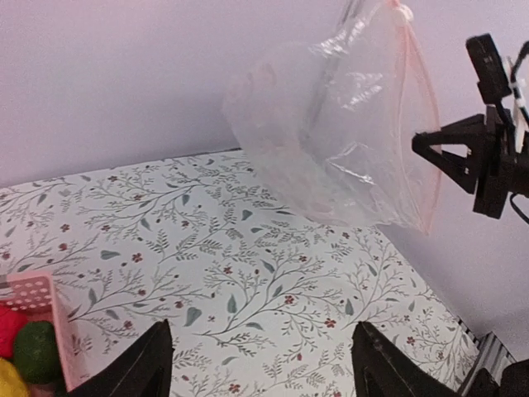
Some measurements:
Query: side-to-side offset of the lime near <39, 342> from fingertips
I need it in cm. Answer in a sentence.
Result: The TCP must translate sideways to align with the lime near <39, 342>, by 23.6 centimeters to the left.
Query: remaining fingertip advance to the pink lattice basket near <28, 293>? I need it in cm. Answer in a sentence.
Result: Counting only the direction the gripper points, the pink lattice basket near <28, 293> is ahead of the jaw tips by 10.9 centimeters.
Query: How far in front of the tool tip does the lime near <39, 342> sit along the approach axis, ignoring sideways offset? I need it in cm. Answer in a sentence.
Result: Projected onto the approach axis, the distance from the fingertips to the lime near <39, 342> comes to 5.4 centimeters.
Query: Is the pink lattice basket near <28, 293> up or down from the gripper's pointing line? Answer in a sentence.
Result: In the gripper's frame, pointing straight at the pink lattice basket near <28, 293> requires the gripper to move down.
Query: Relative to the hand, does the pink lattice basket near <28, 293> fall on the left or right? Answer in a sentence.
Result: To reach the pink lattice basket near <28, 293>, the hand has to go left.
